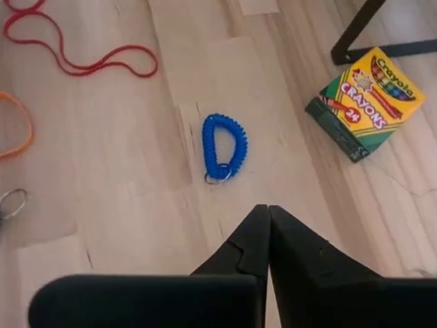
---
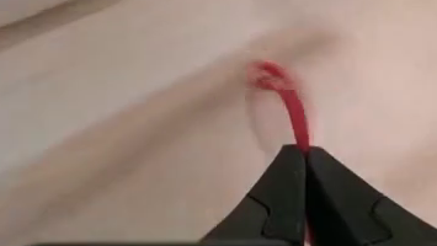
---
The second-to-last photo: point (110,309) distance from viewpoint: 36mm
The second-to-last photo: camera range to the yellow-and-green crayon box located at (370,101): 261mm
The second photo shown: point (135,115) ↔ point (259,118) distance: 53mm
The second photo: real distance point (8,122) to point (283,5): 126mm
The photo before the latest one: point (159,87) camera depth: 274mm
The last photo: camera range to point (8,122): 162mm
